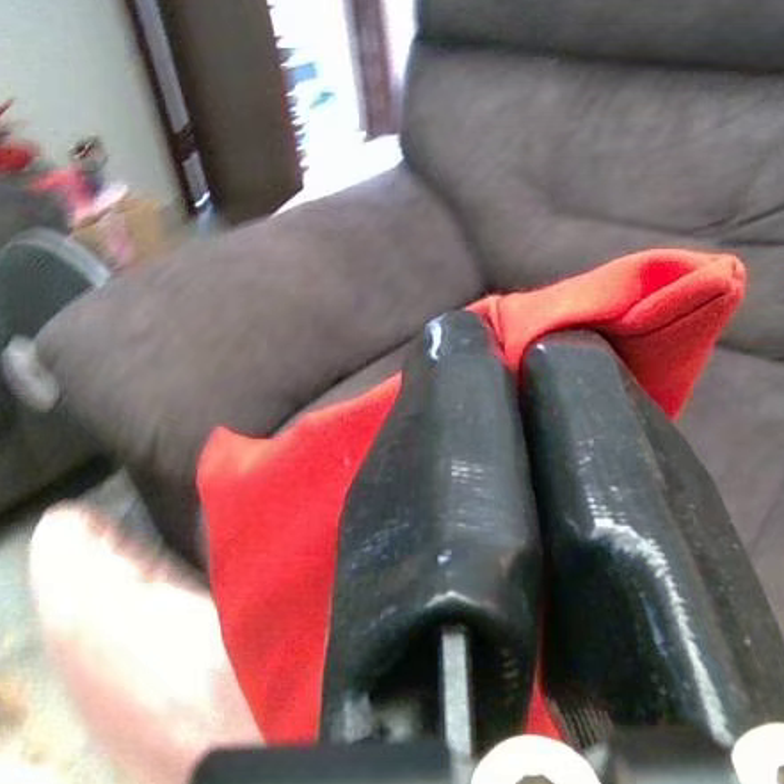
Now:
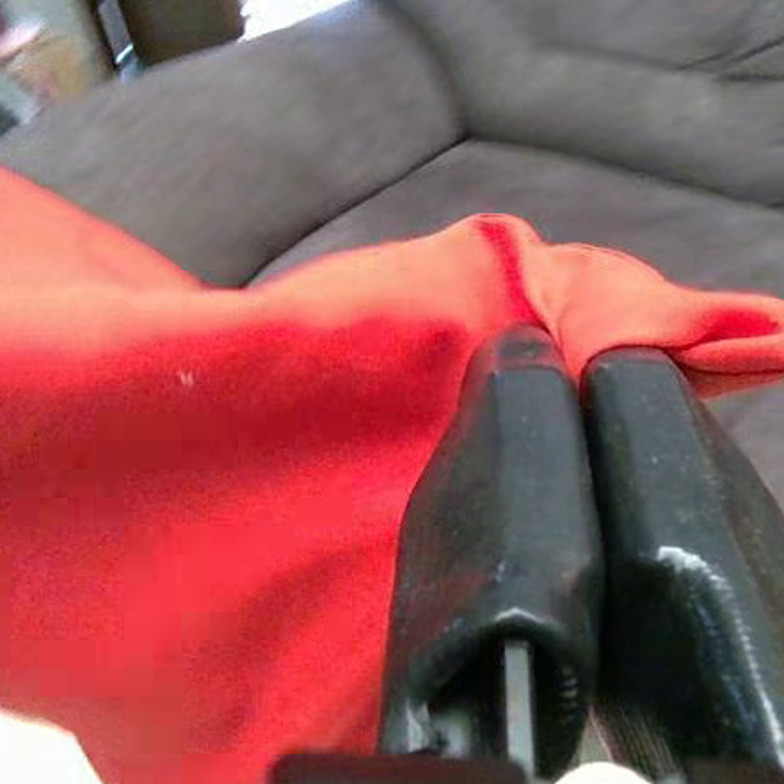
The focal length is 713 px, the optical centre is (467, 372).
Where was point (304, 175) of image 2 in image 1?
[334, 331]
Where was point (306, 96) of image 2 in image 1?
[340, 260]
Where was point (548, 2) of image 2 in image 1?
[563, 175]
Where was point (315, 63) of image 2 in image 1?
[351, 230]
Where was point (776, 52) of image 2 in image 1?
[774, 219]
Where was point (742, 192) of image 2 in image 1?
[751, 346]
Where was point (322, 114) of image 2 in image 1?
[354, 276]
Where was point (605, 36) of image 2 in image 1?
[615, 204]
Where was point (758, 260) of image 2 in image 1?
[763, 416]
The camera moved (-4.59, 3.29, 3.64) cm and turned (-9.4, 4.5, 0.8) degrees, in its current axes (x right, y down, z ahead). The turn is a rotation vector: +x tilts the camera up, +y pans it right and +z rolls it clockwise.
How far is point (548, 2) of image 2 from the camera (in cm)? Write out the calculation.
In image 1: (563, 175)
Lens distortion: small
Without the rotation = (563, 175) rotated by (9.4, -4.5, -0.8) degrees = (507, 43)
Shift in x = 507 - 548 = -41 px
Pixels from centre = 507 - 467 = 40 px
Depth = (focal length × move right - pixels from centre × move ahead) / shift = (713 × (-4.59) - 40 × 3.64) / (-41) = (-3272.67 - 145.6) / (-41) = -3418.27 / (-41) = 83.4 cm
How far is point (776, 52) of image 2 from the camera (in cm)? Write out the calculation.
In image 1: (774, 219)
Lens distortion: small
Without the rotation = (774, 219) rotated by (9.4, -4.5, -0.8) degrees = (720, 94)
Shift in x = 720 - 776 = -56 px
Pixels from centre = 720 - 467 = 253 px
Depth = (focal length × move right - pixels from centre × move ahead) / shift = (713 × (-4.59) - 253 × 3.64) / (-56) = (-3272.67 - 920.92) / (-56) = -4193.59 / (-56) = 74.9 cm
